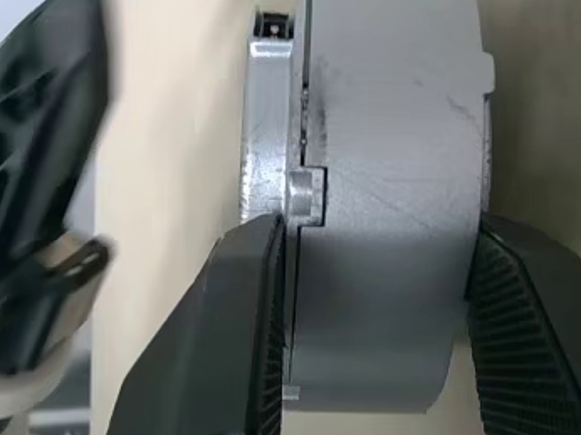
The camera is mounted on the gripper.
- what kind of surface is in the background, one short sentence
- It's a plain, pale beige surface that looks like light wood.
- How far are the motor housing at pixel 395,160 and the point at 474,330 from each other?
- Around 2.5 cm
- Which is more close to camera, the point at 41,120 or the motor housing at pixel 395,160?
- The motor housing at pixel 395,160
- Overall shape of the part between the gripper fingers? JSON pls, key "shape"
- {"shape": "cylindrical"}
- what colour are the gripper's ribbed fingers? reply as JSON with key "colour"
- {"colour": "black"}
